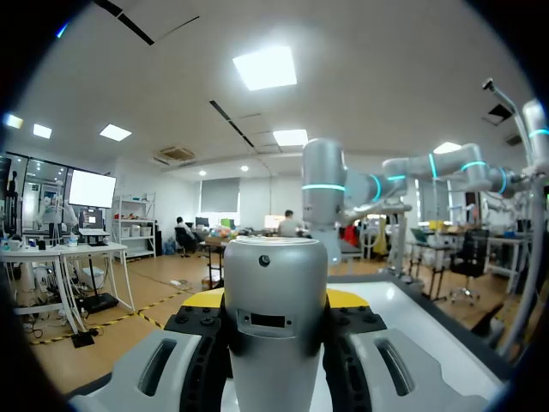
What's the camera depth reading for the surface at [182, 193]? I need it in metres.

5.17 m

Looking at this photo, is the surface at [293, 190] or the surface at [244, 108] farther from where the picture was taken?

the surface at [293, 190]

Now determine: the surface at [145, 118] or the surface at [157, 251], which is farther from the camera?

the surface at [157, 251]

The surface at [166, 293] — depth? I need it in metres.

1.97 m

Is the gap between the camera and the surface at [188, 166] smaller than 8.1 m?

yes

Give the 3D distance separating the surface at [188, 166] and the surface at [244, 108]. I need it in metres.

2.89 m

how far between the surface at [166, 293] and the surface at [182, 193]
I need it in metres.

3.95 m

